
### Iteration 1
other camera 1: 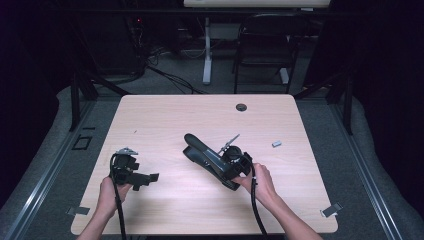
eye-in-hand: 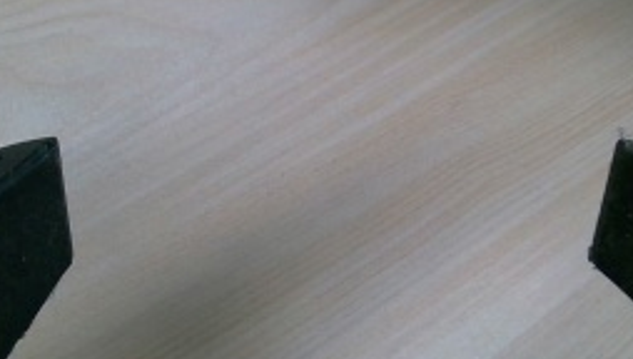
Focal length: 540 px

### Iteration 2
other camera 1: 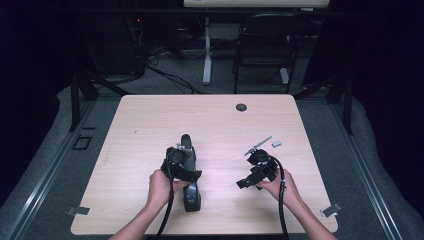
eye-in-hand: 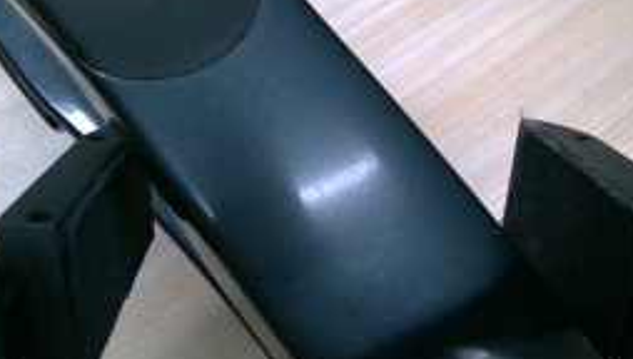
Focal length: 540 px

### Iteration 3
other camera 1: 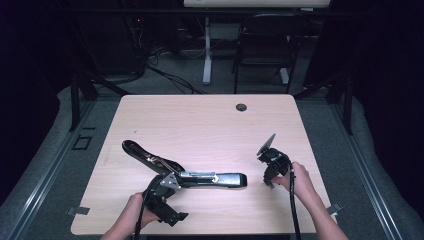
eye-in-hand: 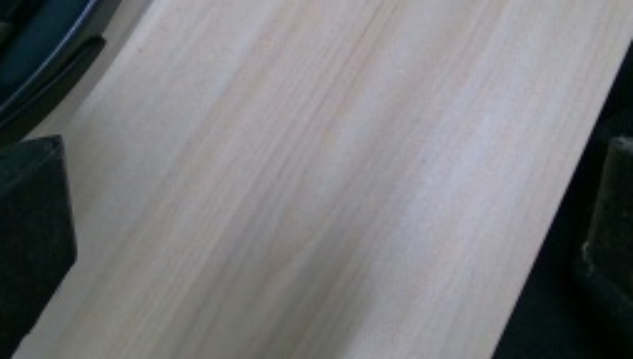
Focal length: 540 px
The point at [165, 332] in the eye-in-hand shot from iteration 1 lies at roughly 14.0 centimetres from the camera.
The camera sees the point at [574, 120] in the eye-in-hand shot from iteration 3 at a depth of 17.4 centimetres.
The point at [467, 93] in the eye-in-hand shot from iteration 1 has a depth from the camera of 19.0 centimetres.
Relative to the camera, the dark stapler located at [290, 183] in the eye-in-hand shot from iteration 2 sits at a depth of 7.9 centimetres.
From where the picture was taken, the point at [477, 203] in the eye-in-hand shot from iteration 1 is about 17.9 centimetres away.
